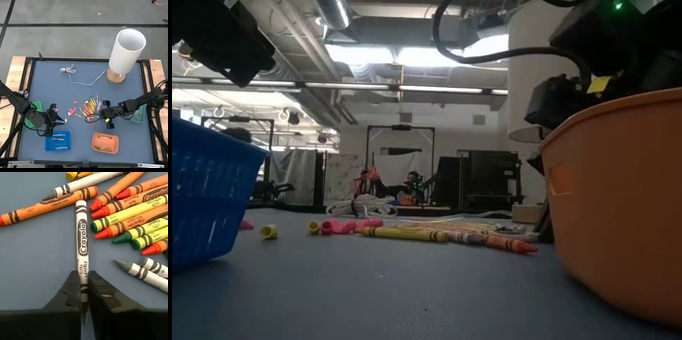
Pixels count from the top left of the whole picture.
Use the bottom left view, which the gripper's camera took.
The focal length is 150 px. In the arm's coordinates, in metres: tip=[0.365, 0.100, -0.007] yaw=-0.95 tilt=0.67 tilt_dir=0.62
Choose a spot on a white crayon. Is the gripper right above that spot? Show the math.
White crayon: pixel (81, 232)
Spot straight below the gripper: (84, 281)
Error right in the picture ≈ -0.002 m
Error up in the picture ≈ 0.035 m
Picture right, in the arm's axes = (cos(yaw), sin(yaw)) = (cos(-0.95), sin(-0.95)) = (0.582, -0.813)
Picture up, in the arm's axes = (-sin(yaw), cos(yaw)) = (0.813, 0.582)
Move = error right × picture right + error up × picture up = -0.002 × (0.582, -0.813) + 0.035 × (0.813, 0.582) = (0.027, 0.022) m
Target = tip + move = (0.365, 0.100) + (0.027, 0.022) = (0.392, 0.122) m
Distance to move = √(0.027² + 0.022²) = 0.035 m
Lined up (within 0.02 m)? 0.035 ≥ 0.02, so no
